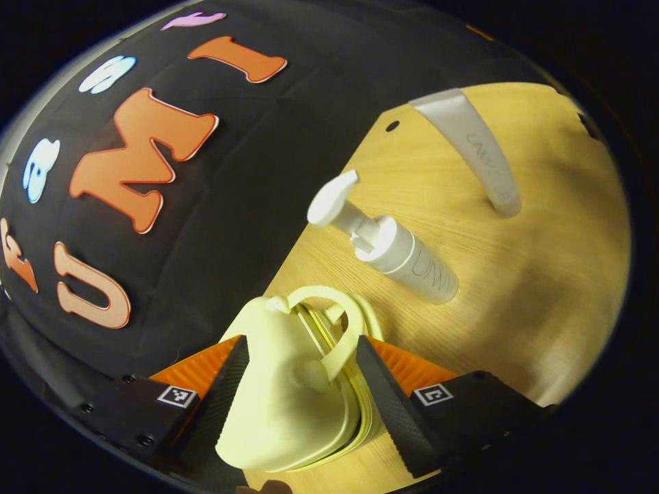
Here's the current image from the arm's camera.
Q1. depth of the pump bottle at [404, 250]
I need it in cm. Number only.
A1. 17.7

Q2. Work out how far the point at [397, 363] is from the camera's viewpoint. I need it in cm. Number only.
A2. 10.3

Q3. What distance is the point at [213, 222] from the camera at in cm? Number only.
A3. 52.4

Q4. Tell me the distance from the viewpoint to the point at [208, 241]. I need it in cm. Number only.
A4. 52.8

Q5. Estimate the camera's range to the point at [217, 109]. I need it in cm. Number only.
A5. 40.2

